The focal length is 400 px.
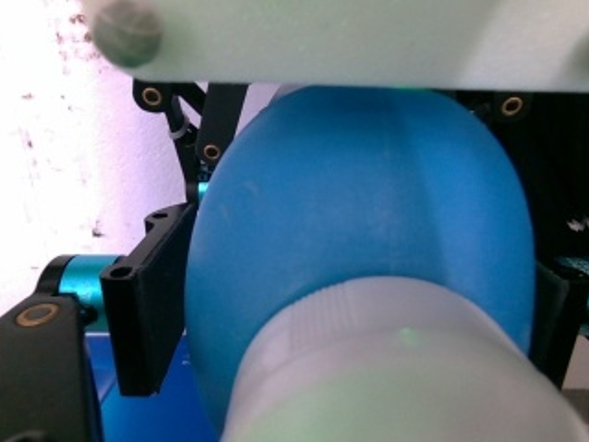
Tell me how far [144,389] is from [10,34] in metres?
0.27

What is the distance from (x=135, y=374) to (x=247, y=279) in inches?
1.70

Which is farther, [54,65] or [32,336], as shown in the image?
[54,65]

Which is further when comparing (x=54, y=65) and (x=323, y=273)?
(x=54, y=65)

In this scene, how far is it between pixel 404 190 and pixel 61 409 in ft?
0.21

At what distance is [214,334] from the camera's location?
78mm

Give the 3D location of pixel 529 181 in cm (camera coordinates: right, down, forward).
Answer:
(19.6, -3.3, 33.5)

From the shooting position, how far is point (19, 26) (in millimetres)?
251

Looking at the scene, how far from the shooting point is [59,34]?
254mm

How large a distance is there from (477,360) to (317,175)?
39 mm

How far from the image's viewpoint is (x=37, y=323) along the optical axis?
0.246ft

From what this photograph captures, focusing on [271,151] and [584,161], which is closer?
[271,151]

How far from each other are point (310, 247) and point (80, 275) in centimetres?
6.2

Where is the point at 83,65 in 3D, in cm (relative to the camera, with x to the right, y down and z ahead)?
(-14.0, -10.3, 25.9)

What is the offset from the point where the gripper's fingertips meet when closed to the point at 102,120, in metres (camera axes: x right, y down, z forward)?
(-0.140, -0.075, 0.157)

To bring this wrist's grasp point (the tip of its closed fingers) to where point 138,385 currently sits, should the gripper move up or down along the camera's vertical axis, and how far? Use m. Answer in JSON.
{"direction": "down", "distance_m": 0.033}

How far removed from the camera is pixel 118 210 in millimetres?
286

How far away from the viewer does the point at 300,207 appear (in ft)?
0.24

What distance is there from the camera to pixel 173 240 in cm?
10.7

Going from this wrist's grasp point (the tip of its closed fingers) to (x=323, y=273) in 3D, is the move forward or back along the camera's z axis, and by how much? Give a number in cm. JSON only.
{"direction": "back", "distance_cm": 4.2}

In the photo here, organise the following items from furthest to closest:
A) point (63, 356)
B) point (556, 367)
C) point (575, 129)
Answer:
point (575, 129), point (556, 367), point (63, 356)

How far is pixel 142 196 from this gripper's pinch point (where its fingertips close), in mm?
210

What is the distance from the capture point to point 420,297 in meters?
0.07

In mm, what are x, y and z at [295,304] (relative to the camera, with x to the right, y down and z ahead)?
(0, 15, 69)

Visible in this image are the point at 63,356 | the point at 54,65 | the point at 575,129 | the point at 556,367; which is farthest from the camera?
the point at 575,129

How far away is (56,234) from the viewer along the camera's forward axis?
0.948ft

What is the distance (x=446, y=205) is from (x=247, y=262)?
0.126 ft
